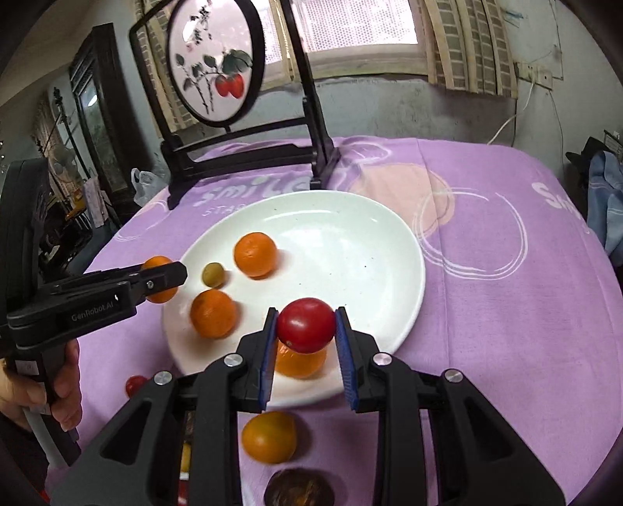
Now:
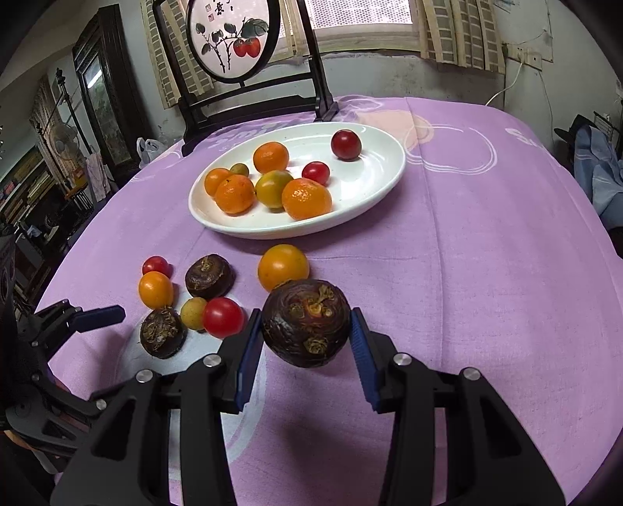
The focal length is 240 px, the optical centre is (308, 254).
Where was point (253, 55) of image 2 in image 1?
[236, 95]
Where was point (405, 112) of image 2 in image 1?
[419, 168]
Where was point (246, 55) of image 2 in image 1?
[229, 94]
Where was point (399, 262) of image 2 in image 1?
hidden
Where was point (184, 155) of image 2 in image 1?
[170, 208]
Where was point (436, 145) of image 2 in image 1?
[457, 227]
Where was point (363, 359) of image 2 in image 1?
on the gripper
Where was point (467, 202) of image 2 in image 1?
[489, 331]
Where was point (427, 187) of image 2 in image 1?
[445, 308]
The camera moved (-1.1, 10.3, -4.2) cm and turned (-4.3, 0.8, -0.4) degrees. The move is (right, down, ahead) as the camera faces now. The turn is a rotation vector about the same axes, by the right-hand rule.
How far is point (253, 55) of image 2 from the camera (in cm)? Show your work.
In image 1: (236, 95)
Lens distortion: too large to triangulate
Depth: about 33.0 cm
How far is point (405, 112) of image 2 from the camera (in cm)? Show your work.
In image 1: (419, 168)
Lens distortion: too large to triangulate
Depth: about 34.8 cm
